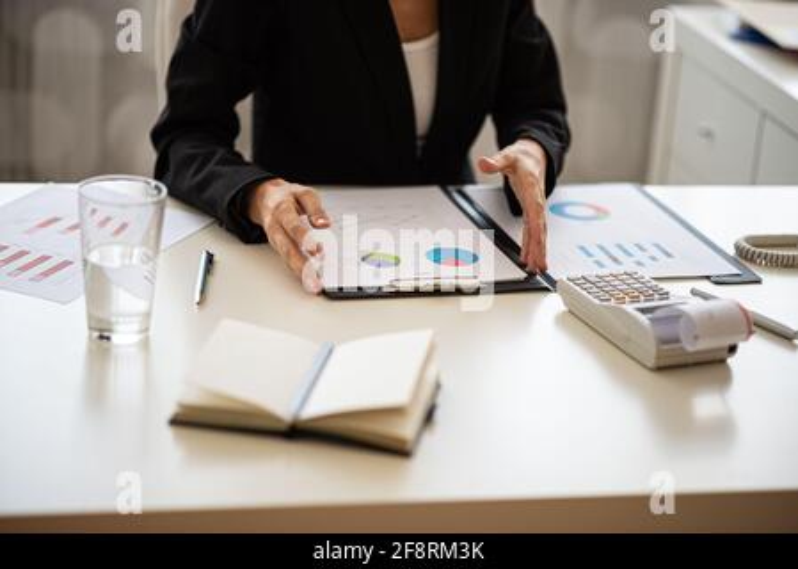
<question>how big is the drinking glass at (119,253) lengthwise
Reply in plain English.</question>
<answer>I'd guess 0.15 m.</answer>
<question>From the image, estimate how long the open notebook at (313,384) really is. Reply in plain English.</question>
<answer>It's 0.21 m long.</answer>
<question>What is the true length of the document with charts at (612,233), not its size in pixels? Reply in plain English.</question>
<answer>Probably 0.30 m.</answer>
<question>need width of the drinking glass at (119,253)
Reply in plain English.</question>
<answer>Close to 0.07 m.</answer>
